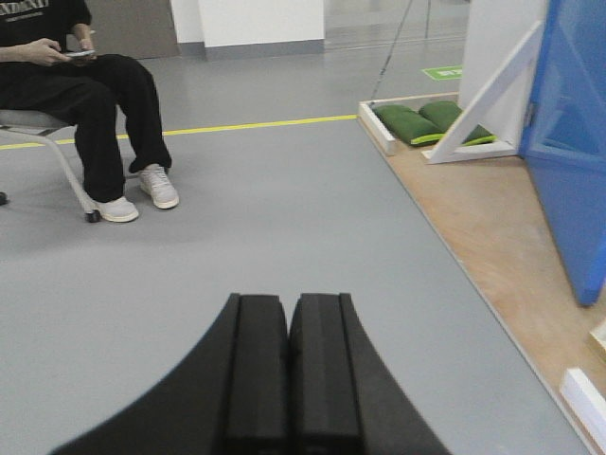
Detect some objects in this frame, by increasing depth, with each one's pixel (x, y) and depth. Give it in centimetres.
blue door: [563, 145]; 159.1 cm
gray chair: [30, 126]; 166.4 cm
white sneaker: [119, 210]; 182.9 cm
white sneaker: [154, 181]; 191.4 cm
white wooden block: [499, 148]; 211.1 cm
green sandbag: [402, 121]; 230.8 cm
green sandbag: [443, 114]; 235.7 cm

